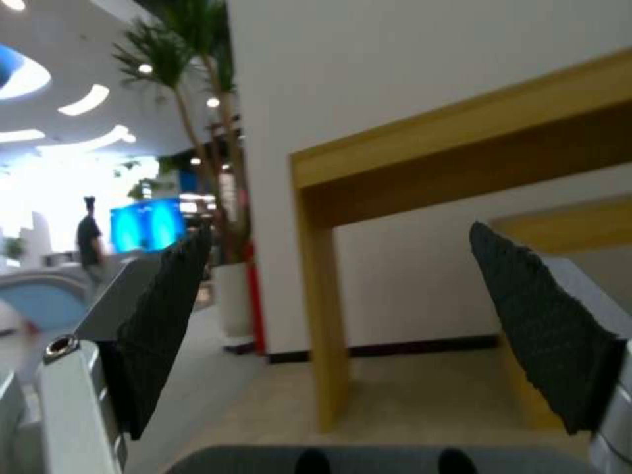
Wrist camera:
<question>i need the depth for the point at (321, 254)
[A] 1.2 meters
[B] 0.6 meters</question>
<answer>[A]</answer>
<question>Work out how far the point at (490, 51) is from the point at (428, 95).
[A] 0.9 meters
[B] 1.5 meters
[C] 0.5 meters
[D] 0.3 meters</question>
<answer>[D]</answer>
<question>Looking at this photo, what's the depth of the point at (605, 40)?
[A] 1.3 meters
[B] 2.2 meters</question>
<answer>[A]</answer>
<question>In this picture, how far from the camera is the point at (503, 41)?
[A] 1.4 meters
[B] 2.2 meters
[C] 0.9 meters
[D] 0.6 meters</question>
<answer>[A]</answer>
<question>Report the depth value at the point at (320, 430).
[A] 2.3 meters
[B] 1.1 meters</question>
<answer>[B]</answer>
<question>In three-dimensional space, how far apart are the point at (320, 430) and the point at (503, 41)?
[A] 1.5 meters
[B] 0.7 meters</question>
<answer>[A]</answer>
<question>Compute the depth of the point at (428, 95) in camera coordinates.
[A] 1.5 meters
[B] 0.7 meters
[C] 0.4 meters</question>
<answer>[A]</answer>
